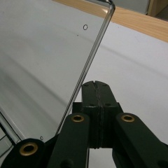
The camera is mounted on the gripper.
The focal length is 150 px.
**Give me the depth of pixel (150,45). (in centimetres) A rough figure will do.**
26 cm

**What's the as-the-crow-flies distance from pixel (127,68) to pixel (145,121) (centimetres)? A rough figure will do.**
8 cm

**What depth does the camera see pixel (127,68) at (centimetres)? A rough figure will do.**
23 cm

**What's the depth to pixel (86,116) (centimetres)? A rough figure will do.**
7 cm

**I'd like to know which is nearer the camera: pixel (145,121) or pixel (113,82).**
Pixel (145,121)

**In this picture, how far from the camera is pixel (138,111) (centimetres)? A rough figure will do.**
19 cm

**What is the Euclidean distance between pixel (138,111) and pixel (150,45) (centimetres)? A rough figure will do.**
13 cm

